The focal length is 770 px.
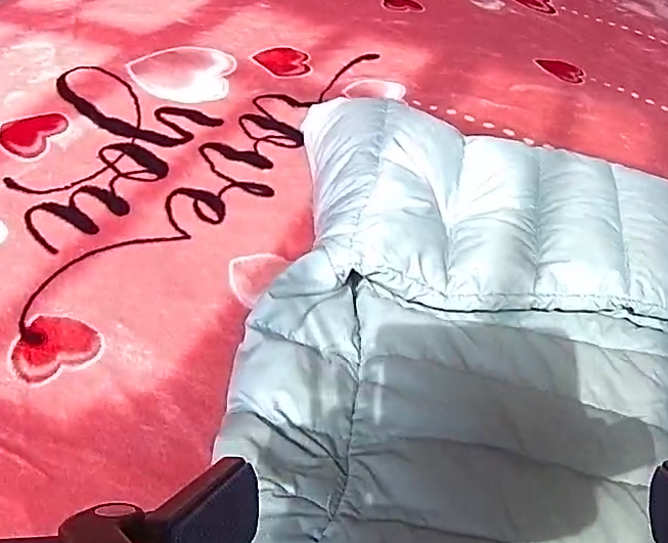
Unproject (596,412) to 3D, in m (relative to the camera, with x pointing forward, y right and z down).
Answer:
(0.334, 0.121, 0.066)

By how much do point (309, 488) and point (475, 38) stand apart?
0.584 meters

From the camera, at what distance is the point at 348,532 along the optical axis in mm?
279

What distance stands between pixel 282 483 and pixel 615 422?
0.155 m

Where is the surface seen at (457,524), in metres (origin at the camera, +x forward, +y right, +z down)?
(0.284, 0.047, 0.099)

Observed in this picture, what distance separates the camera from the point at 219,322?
1.231ft

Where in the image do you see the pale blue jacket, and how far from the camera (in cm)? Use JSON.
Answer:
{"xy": [562, 356], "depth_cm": 35.7}

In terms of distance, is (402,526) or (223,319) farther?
(223,319)

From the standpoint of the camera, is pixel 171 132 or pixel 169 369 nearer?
pixel 169 369

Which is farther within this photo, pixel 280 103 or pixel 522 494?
pixel 280 103

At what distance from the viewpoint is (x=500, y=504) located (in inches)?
11.54

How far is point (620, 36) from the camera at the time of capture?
0.862 metres

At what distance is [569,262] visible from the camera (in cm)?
38.1

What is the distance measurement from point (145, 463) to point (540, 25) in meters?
0.716

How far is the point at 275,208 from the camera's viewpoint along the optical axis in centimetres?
45.5

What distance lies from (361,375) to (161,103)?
11.80 inches

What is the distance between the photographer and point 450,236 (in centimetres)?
39.8

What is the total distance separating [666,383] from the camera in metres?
0.353
